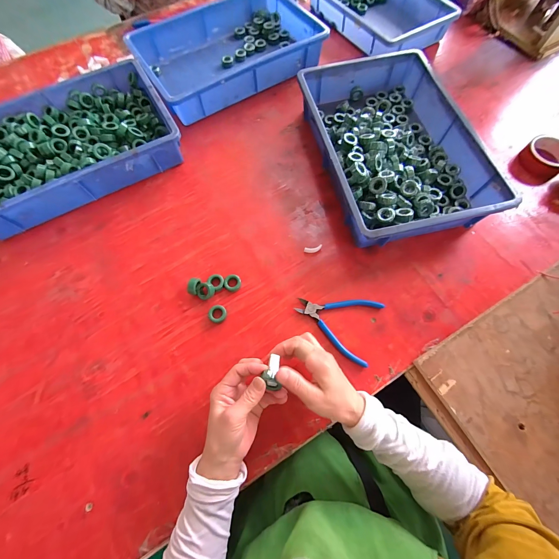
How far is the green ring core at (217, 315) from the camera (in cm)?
45.3
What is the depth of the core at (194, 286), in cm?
46.3
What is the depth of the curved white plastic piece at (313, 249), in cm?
50.0
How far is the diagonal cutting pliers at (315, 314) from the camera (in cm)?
45.0
